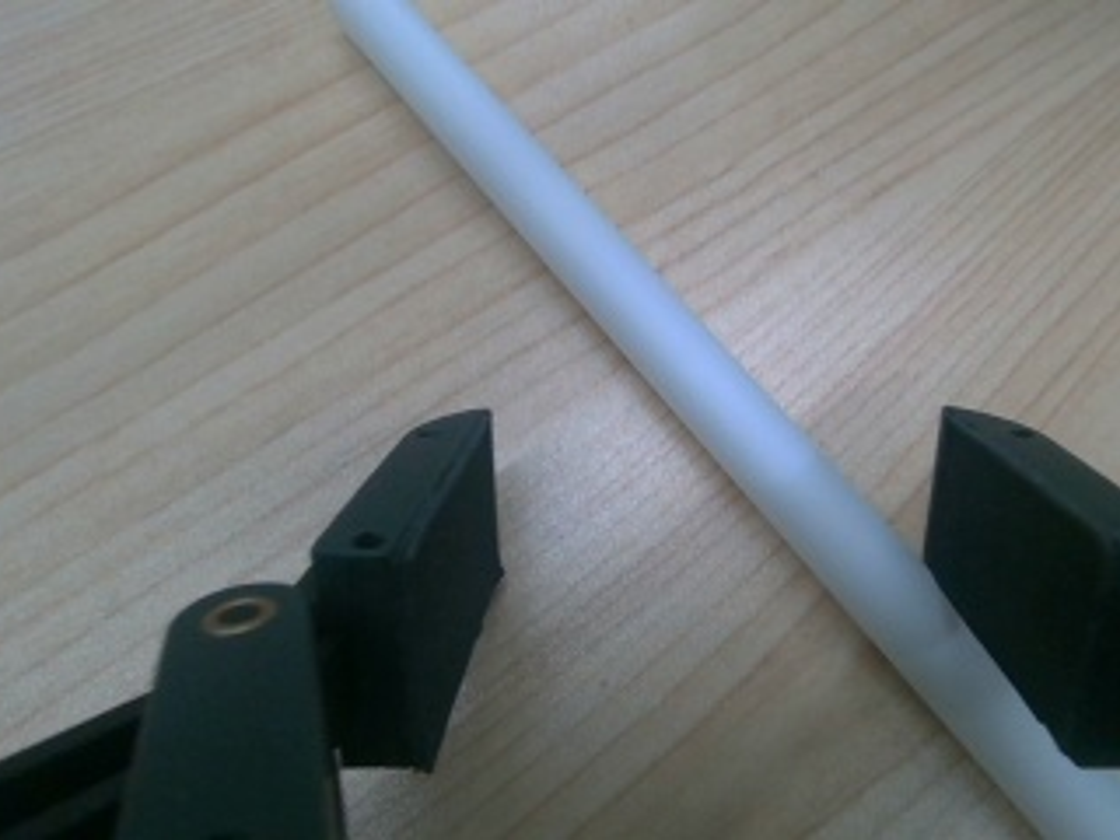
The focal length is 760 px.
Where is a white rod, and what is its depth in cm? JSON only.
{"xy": [733, 421], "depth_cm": 11.3}
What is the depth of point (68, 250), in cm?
12.5
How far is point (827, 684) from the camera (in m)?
0.110
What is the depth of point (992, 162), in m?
0.140
